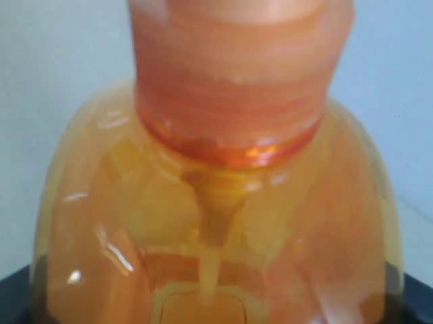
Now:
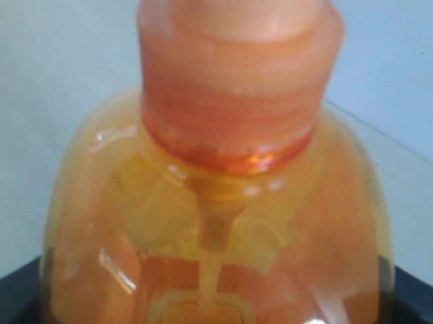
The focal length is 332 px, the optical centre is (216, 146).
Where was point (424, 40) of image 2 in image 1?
[409, 92]
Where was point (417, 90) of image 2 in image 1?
[399, 135]
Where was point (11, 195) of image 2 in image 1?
[22, 187]
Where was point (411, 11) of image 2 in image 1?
[400, 67]
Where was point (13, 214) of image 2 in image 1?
[22, 205]
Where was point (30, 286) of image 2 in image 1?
on the gripper
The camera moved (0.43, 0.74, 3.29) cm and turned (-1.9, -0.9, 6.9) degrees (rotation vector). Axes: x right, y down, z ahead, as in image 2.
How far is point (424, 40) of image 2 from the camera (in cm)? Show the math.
Same point in image 1: (409, 92)
Lens distortion: small
Corrected for the turn = (409, 92) rotated by (1.9, 0.9, -6.9) degrees = (409, 57)
Parallax in y = 57 - 40 = 17 px
Pixels from centre = 57 - 146 = -89 px
Depth = (focal length · move down - pixels from centre · move ahead) / parallax = (332 · 0.74 - (-89) · 3.29) / 17 = (245.68 - (-292.81)) / 17 = 538.49 / 17 = 31.7 cm
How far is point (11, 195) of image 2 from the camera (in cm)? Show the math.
Same point in image 1: (22, 187)
Lens distortion: small
Corrected for the turn = (22, 187) rotated by (1.9, 0.9, -6.9) degrees = (35, 198)
Parallax in x = 35 - 11 = 24 px
Pixels from centre = 35 - 216 = -181 px
Depth = (focal length · move right - pixels from centre · move ahead) / parallax = (332 · 0.43 - (-181) · 3.29) / 24 = (142.76 - (-595.49)) / 24 = 738.25 / 24 = 30.8 cm
